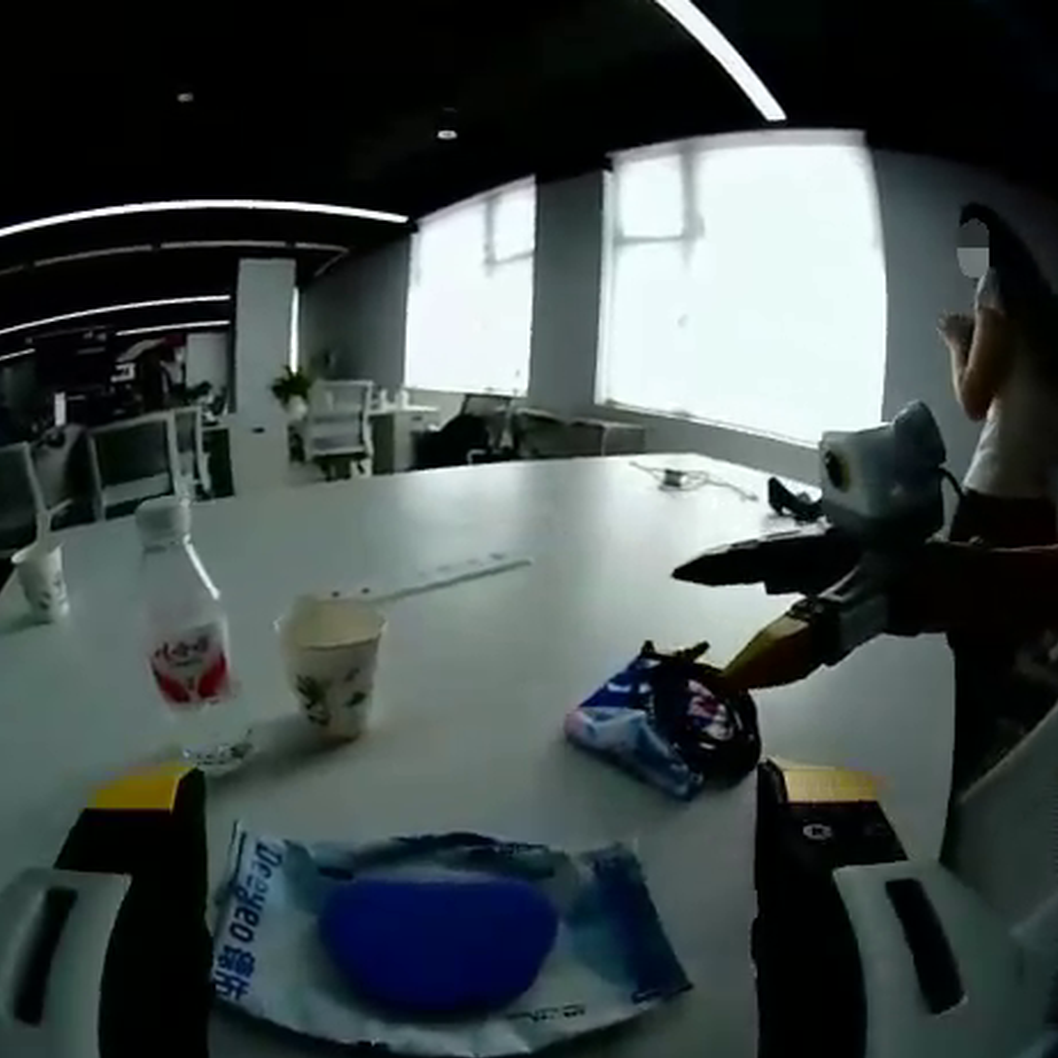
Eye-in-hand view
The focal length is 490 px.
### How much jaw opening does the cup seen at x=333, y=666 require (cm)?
Close to 5.8 cm.

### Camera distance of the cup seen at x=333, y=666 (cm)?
Approximately 28.9 cm.

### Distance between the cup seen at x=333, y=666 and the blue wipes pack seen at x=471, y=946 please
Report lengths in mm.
Just about 182 mm.

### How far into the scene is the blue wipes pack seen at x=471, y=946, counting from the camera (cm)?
Approximately 17.0 cm.

